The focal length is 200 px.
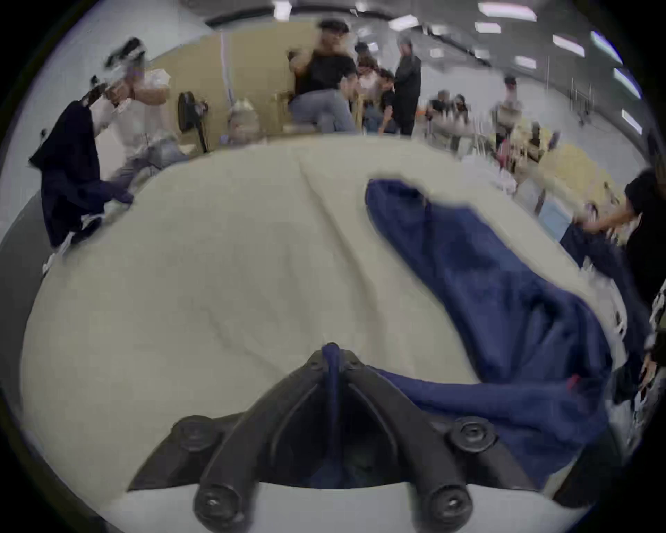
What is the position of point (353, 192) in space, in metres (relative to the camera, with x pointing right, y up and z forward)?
(0.040, 0.144, 0.357)

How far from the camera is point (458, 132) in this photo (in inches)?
98.10

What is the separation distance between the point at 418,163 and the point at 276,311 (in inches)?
23.13

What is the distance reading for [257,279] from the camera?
219mm

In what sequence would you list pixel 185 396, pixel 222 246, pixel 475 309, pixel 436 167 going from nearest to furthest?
pixel 185 396 < pixel 475 309 < pixel 222 246 < pixel 436 167

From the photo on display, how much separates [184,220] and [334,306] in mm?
332

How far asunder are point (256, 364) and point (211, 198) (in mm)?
361

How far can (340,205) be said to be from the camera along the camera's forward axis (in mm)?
323

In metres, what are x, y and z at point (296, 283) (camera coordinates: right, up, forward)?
(-0.041, -0.018, 0.218)

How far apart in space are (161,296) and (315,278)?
0.695 ft

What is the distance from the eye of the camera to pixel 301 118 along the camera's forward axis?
1034 mm

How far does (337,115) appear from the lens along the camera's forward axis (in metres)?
0.87

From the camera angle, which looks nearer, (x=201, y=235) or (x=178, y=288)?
(x=178, y=288)

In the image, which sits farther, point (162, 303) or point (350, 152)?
point (350, 152)

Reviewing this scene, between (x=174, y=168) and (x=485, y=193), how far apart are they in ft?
3.74

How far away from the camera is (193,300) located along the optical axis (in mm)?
196

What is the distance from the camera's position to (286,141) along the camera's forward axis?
65.9 centimetres

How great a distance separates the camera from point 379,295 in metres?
0.21

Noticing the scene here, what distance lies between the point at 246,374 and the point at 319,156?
548 millimetres

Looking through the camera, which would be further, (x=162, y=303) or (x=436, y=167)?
(x=436, y=167)

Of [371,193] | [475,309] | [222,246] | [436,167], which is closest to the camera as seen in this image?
[475,309]

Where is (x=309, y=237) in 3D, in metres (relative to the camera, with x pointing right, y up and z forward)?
(-0.032, 0.041, 0.268)

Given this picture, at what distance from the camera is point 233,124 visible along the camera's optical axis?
3.660 feet
